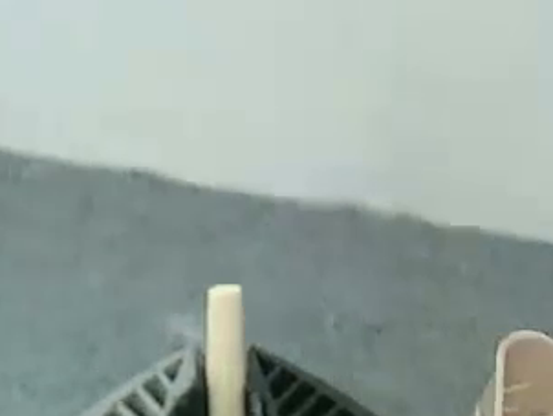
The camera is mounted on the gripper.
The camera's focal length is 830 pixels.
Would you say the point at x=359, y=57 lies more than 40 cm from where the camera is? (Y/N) Y
